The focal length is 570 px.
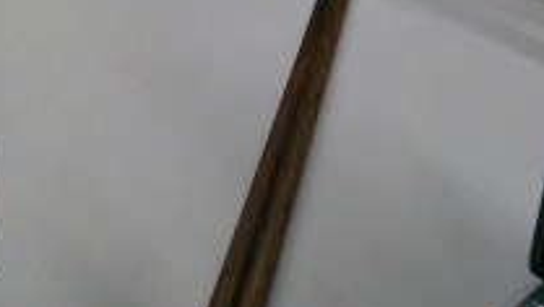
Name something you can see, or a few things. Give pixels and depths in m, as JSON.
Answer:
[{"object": "brown chopsticks", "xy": [290, 154], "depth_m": 0.156}]

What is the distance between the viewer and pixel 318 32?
7.28 inches

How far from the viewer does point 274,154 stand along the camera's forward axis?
0.157m

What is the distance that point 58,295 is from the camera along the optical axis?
135 millimetres

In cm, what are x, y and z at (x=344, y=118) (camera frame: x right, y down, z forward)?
(2.0, -1.0, 16.6)

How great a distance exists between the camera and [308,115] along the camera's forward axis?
0.164 m

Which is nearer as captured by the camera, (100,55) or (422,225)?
(422,225)

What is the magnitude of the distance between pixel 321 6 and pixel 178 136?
0.070 metres

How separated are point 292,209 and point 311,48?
5.8 centimetres

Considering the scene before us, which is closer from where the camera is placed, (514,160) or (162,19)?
(514,160)

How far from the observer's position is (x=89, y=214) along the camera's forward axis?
14.7cm

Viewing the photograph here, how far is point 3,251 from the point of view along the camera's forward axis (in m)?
0.141

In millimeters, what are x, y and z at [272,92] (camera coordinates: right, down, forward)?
(0, -19, 172)

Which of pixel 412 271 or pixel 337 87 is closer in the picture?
pixel 412 271

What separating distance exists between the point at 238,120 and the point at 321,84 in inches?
1.09

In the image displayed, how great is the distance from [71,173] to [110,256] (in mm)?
29

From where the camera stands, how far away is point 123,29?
0.617 ft

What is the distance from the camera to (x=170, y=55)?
0.593 feet
